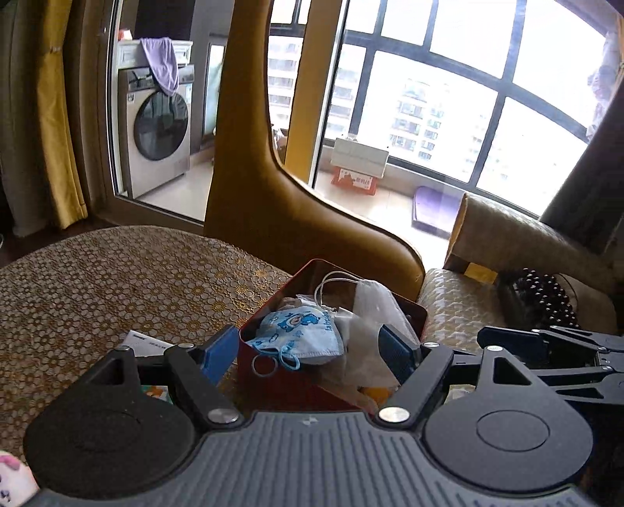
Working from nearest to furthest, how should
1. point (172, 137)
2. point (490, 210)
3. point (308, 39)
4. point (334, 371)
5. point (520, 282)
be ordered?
point (334, 371), point (520, 282), point (490, 210), point (308, 39), point (172, 137)

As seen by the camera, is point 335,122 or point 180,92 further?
point 335,122

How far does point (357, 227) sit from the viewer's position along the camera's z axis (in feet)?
2.38

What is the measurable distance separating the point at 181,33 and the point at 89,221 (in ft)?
4.63

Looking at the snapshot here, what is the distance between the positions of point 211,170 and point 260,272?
1906 mm

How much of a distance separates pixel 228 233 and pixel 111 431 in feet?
2.60

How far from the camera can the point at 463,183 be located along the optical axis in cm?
217.3

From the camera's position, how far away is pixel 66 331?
299 mm

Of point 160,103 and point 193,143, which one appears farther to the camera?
point 193,143

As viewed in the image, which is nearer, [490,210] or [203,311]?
[203,311]

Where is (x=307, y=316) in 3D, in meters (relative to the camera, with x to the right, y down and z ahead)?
(-0.003, 0.064, 0.324)

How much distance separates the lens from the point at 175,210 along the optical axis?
62.55 inches

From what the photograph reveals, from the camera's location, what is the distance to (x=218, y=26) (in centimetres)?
166.2

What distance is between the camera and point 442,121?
6.481 feet

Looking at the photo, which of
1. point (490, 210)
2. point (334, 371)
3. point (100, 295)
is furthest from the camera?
point (490, 210)

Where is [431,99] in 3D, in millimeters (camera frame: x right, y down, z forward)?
(963, -1260, 1907)

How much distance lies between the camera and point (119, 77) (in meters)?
1.08

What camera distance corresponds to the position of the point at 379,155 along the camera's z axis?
2.05 meters

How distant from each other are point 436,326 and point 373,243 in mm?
264

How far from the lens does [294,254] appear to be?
2.448ft

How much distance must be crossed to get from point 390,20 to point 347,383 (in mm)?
2468

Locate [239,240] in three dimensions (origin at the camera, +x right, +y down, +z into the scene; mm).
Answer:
(-195, -52, 801)

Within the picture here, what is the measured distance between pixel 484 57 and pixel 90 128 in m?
2.65
